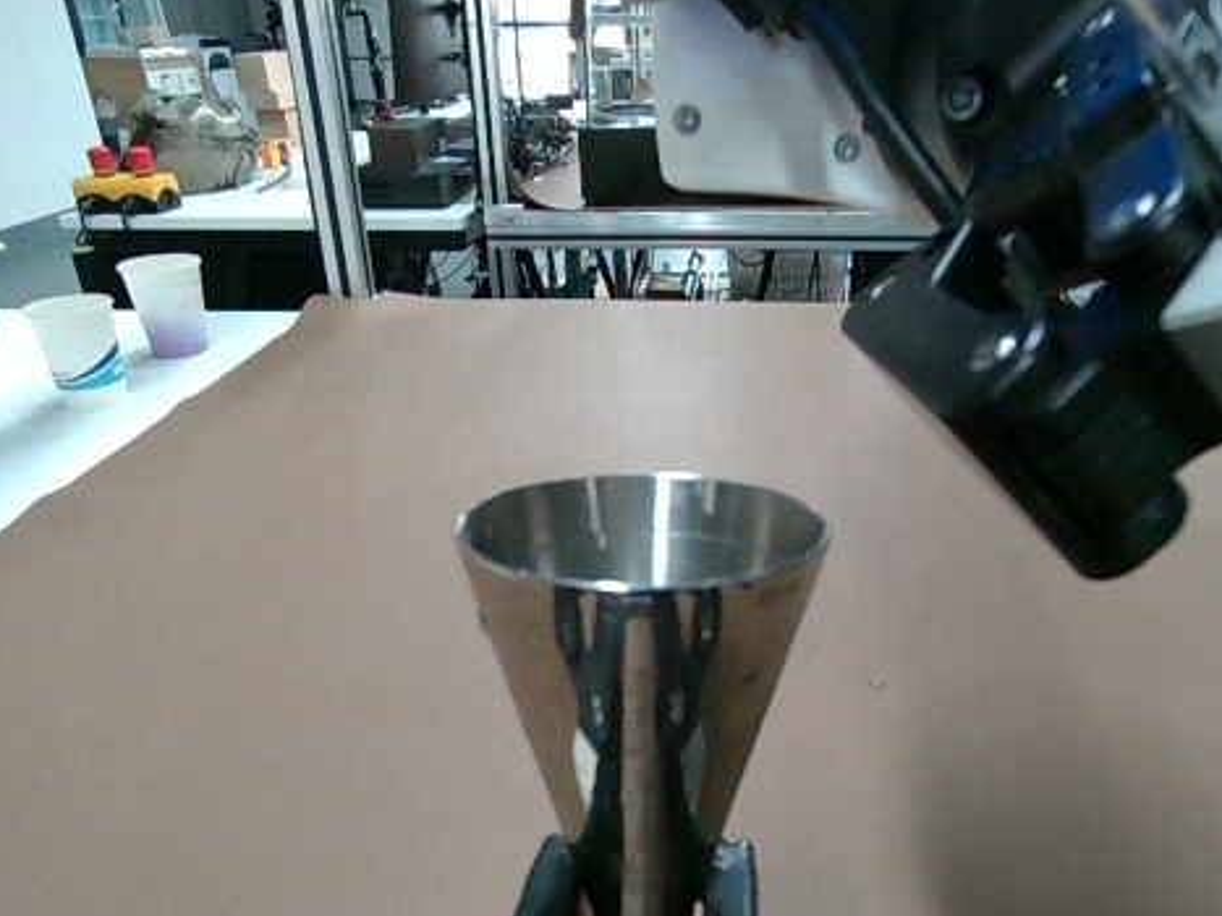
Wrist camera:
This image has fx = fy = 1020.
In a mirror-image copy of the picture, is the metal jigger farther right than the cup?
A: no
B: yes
A
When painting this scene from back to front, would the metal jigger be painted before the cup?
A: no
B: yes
A
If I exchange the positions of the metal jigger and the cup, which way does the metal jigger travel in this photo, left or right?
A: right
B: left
B
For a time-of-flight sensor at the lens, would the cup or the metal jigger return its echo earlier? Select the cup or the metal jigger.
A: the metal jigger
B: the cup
A
